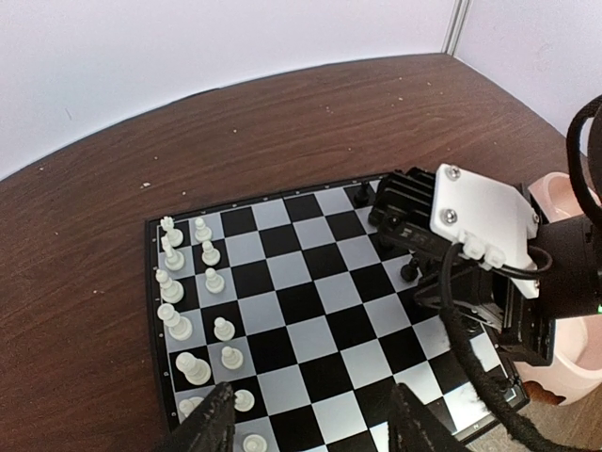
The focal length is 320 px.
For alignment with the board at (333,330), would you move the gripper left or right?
Right
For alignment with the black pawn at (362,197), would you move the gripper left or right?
Right
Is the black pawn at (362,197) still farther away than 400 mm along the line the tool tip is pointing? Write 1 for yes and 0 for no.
0
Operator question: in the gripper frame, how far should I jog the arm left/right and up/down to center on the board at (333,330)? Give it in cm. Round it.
Right: 2 cm, then down: 8 cm
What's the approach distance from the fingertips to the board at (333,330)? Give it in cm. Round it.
12 cm
